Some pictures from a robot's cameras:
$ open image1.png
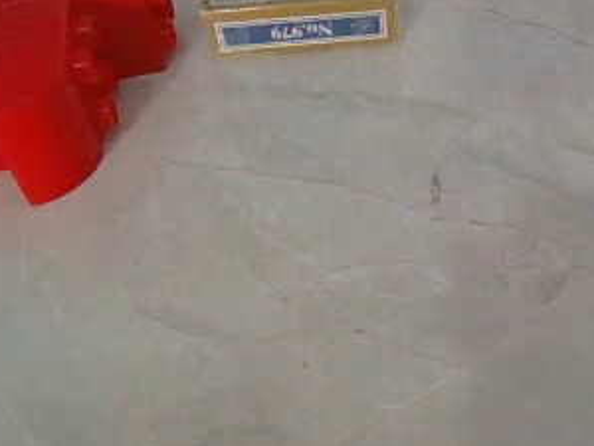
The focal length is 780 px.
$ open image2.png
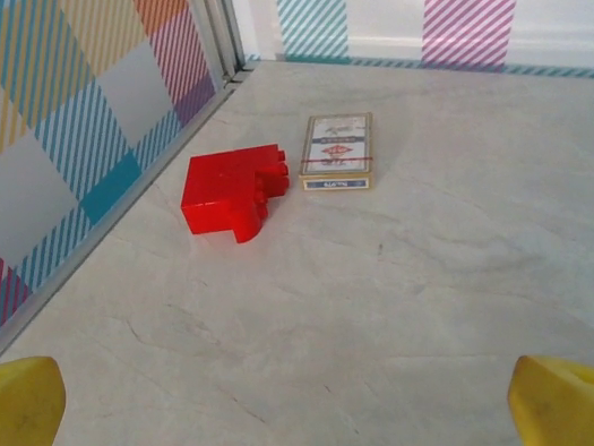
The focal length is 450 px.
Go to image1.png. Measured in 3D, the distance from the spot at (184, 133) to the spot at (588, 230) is 11.6 cm.
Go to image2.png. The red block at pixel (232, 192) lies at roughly 33.7 cm from the camera.
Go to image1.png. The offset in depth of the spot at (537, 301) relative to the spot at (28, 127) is -2.9 cm.
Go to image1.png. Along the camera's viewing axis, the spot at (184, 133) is 22.9 cm out.
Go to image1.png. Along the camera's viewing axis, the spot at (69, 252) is 20.6 cm out.
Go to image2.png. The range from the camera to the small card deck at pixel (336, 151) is 37.7 cm.
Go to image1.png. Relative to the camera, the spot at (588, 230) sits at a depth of 18.6 cm.
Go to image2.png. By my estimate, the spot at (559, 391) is 8.0 cm from the camera.
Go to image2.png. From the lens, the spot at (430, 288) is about 29.3 cm away.
